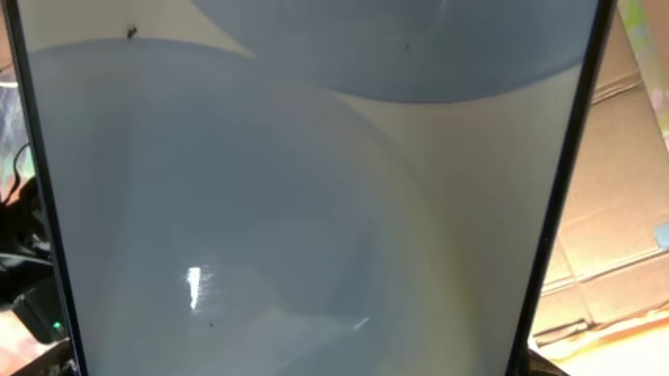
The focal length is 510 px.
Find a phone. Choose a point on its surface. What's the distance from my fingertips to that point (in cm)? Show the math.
Where the fingertips would meet: at (298, 367), depth ≈ 9.5 cm
Phone: at (307, 69), depth ≈ 6.4 cm
Forward = object depth - fingertip depth = 6.4 - 9.5 = -3.1 cm
Right of the fingertips ≈ 0.1 cm
Down from the fingertips ≈ -4.8 cm
Distance = √(forward² + right² + down²) = √((-3.1)² + 0.1² + (-4.8)²) = 5.7 cm
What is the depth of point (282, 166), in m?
0.069
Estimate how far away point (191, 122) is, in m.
0.067
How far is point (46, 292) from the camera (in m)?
0.442
